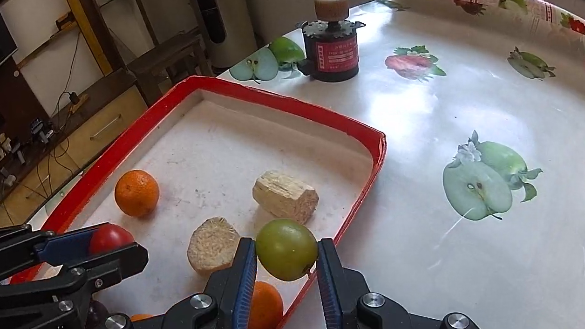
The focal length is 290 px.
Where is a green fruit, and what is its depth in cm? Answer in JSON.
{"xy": [285, 246], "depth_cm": 11.2}
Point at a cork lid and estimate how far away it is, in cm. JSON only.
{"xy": [332, 6], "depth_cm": 23.7}
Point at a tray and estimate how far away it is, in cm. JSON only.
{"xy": [210, 136], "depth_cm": 25.2}
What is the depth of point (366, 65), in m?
0.310
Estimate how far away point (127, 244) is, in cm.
14.0
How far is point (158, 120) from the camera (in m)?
0.258
